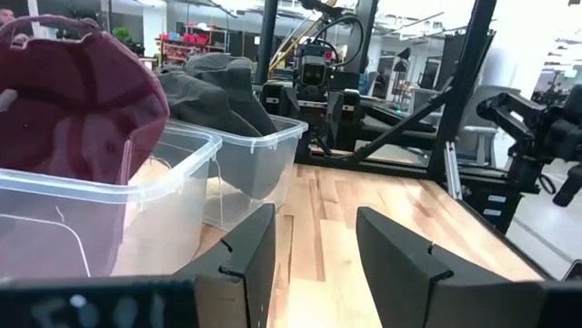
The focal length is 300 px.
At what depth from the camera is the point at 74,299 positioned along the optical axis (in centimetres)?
3.5

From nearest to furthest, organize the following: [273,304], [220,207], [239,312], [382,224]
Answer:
[239,312] → [382,224] → [273,304] → [220,207]

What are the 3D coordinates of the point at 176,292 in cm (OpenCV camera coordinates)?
(-1.4, 1.5, 3.5)

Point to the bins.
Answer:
[248, 171]

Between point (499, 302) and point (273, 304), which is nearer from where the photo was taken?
point (499, 302)

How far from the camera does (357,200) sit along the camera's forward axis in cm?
49.0

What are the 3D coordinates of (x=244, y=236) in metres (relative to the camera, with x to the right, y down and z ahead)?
(-0.013, 0.018, 0.077)

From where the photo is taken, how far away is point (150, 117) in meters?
0.251

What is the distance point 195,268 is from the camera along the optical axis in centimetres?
6.1

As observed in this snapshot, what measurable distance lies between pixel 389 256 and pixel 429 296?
1.7cm

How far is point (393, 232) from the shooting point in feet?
0.269

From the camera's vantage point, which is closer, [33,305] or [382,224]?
[33,305]

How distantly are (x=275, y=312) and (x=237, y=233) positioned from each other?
0.723 feet

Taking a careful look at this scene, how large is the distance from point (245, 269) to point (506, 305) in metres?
0.045

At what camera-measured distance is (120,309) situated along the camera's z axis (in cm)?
3.5

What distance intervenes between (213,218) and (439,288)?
14.02 inches

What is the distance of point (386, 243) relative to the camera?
8.0 centimetres

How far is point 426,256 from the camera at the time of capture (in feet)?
0.225
